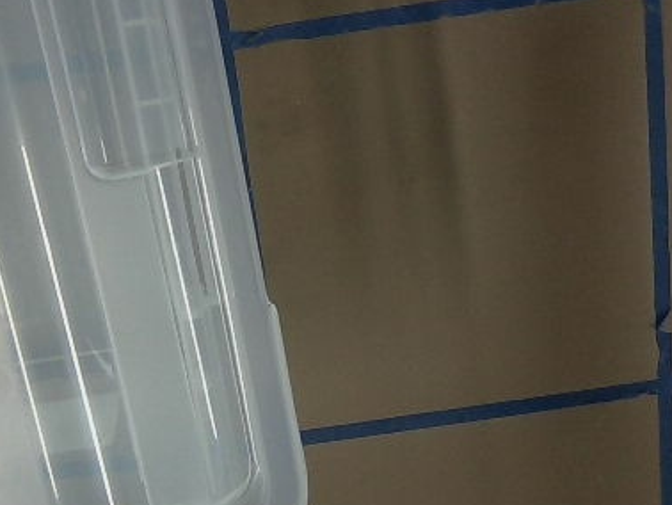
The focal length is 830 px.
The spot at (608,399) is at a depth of 527 mm.
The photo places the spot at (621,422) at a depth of 531 mm.
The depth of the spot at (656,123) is 490 mm.
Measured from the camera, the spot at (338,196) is 478 mm away.
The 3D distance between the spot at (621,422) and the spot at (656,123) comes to 183 mm.
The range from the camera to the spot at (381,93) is 468 mm.
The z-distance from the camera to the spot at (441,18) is 463 mm.
